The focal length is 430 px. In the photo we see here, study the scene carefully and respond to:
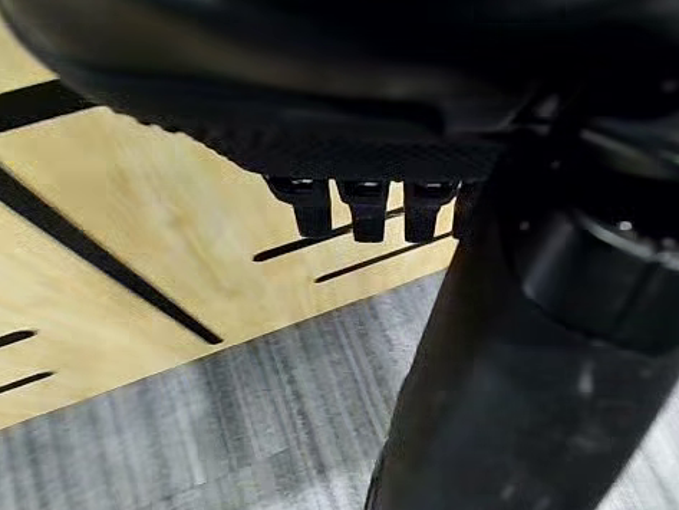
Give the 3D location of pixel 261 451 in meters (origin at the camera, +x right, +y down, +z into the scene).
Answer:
(-0.103, 0.265, 0.584)

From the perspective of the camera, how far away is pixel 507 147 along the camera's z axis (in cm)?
5.9

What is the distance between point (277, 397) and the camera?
0.611 m

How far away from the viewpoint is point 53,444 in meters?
0.601

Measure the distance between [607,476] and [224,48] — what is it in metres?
0.073

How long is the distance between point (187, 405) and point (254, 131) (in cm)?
62.3

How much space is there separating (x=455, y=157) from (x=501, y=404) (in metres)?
0.039

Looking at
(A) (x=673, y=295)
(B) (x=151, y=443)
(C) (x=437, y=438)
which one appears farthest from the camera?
(B) (x=151, y=443)

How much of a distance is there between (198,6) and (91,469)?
2.259ft

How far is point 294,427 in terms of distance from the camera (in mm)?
593

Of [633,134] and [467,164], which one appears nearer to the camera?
[633,134]

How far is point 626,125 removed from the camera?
50 millimetres

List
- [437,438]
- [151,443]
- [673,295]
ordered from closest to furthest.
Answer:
[673,295] → [437,438] → [151,443]

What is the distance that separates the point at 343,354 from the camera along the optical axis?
0.628 m

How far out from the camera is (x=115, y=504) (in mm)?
570

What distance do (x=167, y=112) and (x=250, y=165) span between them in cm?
2.4

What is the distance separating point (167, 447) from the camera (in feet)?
1.951

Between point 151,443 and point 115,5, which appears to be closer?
point 115,5

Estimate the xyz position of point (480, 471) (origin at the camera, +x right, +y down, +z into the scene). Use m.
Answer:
(0.021, 0.032, 0.060)

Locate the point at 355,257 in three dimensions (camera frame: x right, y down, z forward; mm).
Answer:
(17, 4, 453)

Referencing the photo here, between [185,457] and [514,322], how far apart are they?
63.7cm

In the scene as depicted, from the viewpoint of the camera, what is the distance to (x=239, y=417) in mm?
604
